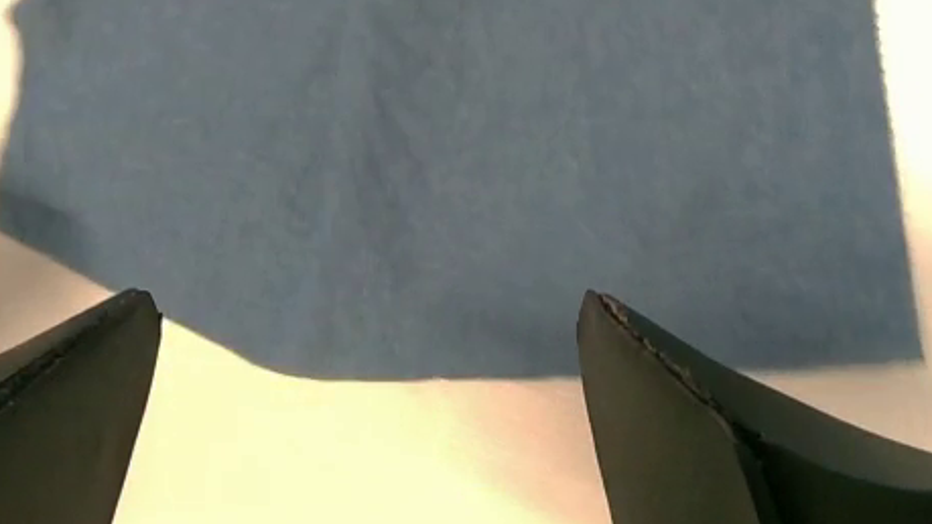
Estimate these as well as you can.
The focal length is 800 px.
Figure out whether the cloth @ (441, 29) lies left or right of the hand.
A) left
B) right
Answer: B)
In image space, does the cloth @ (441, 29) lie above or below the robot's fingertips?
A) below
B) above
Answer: B)
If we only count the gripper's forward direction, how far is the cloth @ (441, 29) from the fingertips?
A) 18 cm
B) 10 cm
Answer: A)
